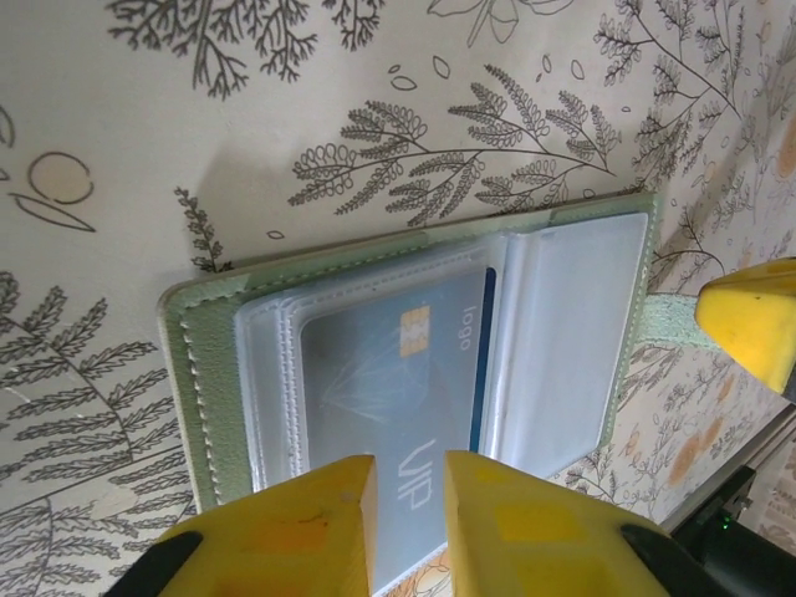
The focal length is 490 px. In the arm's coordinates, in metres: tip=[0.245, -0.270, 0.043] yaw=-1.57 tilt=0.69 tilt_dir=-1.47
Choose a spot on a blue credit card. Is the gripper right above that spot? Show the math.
Blue credit card: pixel (391, 361)
Spot straight below the gripper: (356, 430)
Gap right in the picture ≈ 0.010 m
Gap up in the picture ≈ 0.014 m
Picture right, in the arm's axes = (cos(yaw), sin(yaw)) = (cos(-1.57), sin(-1.57)) = (0.001, -1.000)
Picture up, in the arm's axes = (-sin(yaw), cos(yaw)) = (1.000, 0.001)
Move = gap right × picture right + gap up × picture up = 0.010 × (0.001, -1.000) + 0.014 × (1.000, 0.001) = (0.014, -0.010) m
New position = tip + move = (0.245, -0.270) + (0.014, -0.010) = (0.259, -0.280) m
Distance to move = √(0.014² + (-0.010)²) = 0.017 m
Lined up (within 0.02 m)? 0.017 < 0.02, so yes
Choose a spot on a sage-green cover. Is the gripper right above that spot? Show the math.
Sage-green cover: pixel (200, 307)
Spot straight below the gripper: (356, 430)
Gap right in the picture ≈ -0.025 m
Gap up in the picture ≈ 0.034 m
Picture right, in the arm's axes = (cos(yaw), sin(yaw)) = (cos(-1.57), sin(-1.57)) = (0.001, -1.000)
Picture up, in the arm's axes = (-sin(yaw), cos(yaw)) = (1.000, 0.001)
Move = gap right × picture right + gap up × picture up = -0.025 × (0.001, -1.000) + 0.034 × (1.000, 0.001) = (0.034, 0.025) m
New position = tip + move = (0.245, -0.270) + (0.034, 0.025) = (0.279, -0.245) m
Distance to move = √(0.034² + 0.025²) = 0.042 m
Lined up (within 0.02 m)? 0.042 ≥ 0.02, so no
